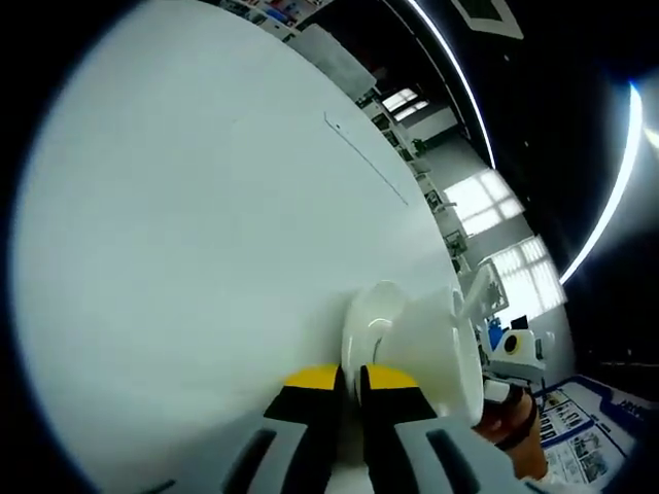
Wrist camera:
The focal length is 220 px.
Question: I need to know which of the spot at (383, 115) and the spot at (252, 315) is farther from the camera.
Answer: The spot at (383, 115).

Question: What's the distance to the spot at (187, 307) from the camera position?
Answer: 71 millimeters.

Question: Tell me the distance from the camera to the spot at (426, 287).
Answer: 351 millimeters.

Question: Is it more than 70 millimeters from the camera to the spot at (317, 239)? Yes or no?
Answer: Yes.

